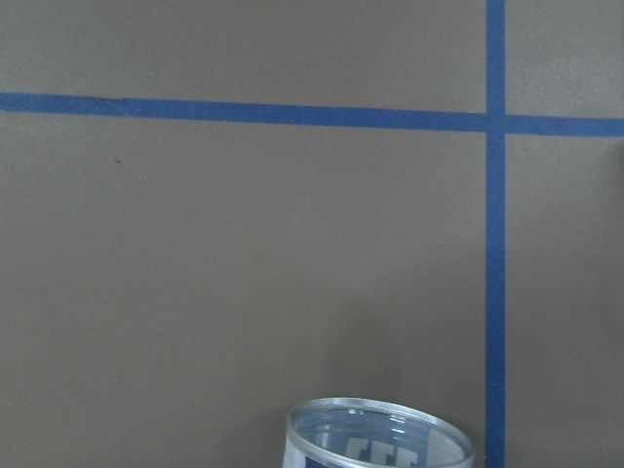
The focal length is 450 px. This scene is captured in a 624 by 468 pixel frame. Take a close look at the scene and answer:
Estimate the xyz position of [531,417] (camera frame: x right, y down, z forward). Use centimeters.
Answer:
(11.3, 9.4, 23.3)

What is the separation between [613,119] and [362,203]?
0.145m

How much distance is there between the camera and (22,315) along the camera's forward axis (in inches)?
8.84

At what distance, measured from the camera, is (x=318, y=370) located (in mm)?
229

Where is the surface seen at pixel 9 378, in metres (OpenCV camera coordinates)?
(-0.150, 0.071, 0.223)

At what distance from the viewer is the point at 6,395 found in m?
0.222

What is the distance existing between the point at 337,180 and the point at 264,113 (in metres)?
0.052

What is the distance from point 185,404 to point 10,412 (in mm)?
86

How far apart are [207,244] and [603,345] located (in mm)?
213

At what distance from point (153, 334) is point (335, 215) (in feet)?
0.360

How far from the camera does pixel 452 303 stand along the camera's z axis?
23.4 centimetres

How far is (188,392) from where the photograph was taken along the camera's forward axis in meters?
0.226

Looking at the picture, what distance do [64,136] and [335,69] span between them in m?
0.143

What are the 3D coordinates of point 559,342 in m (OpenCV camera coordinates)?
(0.129, 0.056, 0.235)

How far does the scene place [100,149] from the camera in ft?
0.757

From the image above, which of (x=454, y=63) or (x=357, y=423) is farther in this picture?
(x=454, y=63)

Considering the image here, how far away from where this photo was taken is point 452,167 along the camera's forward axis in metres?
0.238

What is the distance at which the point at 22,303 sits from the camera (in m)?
0.225

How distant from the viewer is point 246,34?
0.778 ft
